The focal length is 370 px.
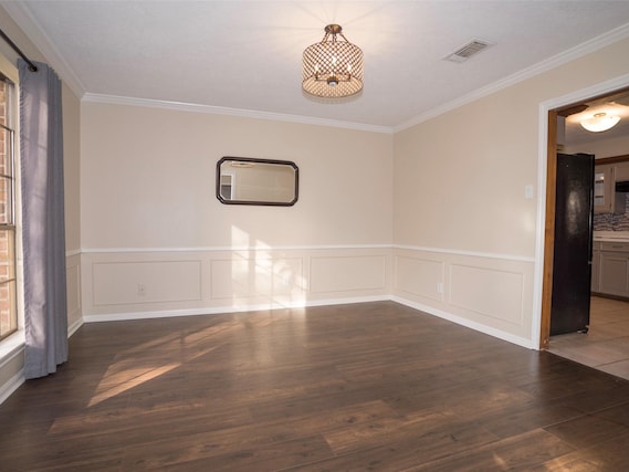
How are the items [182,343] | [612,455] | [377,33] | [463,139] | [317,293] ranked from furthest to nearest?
[317,293], [463,139], [182,343], [377,33], [612,455]

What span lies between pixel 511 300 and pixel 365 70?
263cm

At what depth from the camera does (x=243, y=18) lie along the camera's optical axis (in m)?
2.56

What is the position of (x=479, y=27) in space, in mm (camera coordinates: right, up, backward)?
(1189, 1509, -2666)

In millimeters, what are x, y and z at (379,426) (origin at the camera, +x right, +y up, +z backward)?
(373, -1089, -2108)

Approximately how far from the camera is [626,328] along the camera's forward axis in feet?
13.3

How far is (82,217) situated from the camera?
410cm

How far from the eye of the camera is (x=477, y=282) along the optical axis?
4037 mm

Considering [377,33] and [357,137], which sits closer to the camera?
[377,33]

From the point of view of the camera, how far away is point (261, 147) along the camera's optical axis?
15.6 ft

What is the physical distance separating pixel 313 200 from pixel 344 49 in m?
2.74

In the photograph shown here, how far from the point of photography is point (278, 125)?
4.83 meters

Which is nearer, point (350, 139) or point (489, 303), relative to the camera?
point (489, 303)

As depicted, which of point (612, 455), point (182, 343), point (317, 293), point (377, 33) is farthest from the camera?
point (317, 293)

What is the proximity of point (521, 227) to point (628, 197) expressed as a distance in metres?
3.98

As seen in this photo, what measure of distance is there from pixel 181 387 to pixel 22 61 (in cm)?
246

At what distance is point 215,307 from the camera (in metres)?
4.61

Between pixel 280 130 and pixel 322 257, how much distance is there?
1791mm

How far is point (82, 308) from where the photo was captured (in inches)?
161

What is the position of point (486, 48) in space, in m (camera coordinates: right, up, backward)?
(1.39, 1.51, -2.97)

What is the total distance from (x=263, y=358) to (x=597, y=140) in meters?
6.53

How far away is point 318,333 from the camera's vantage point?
3.83 m

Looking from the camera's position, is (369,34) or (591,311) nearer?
(369,34)
